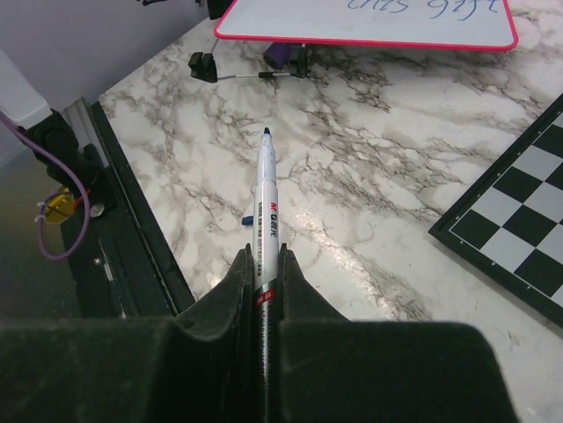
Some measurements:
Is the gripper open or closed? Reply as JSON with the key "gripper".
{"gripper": "closed"}
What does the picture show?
A gripper holds a white marker with a blue tip over a marble-patterned table, with a red-edged whiteboard at the top and a black and white checkerboard at the right.
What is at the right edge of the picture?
A black and white checkerboard
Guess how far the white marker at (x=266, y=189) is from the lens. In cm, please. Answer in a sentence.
Looking through the camera, the white marker at (x=266, y=189) is about 14.0 cm away.
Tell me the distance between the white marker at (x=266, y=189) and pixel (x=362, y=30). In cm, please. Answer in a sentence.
The distance of the white marker at (x=266, y=189) from pixel (x=362, y=30) is about 43.5 cm.
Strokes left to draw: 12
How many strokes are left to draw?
There are 12 strokes left to draw.
